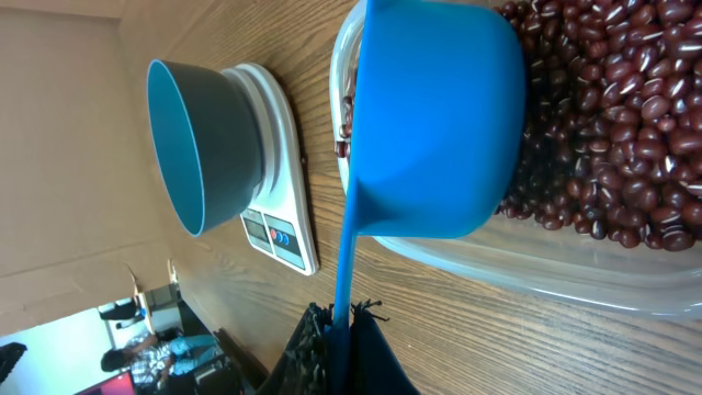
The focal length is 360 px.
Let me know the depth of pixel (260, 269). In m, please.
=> About 0.512 metres
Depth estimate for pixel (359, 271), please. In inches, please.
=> About 12.7 inches
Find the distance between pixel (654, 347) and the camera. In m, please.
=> About 0.156 metres
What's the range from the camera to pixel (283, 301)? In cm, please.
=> About 47.3 centimetres
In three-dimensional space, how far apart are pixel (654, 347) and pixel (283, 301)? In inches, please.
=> About 15.5 inches
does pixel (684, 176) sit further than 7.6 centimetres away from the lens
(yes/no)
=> Yes
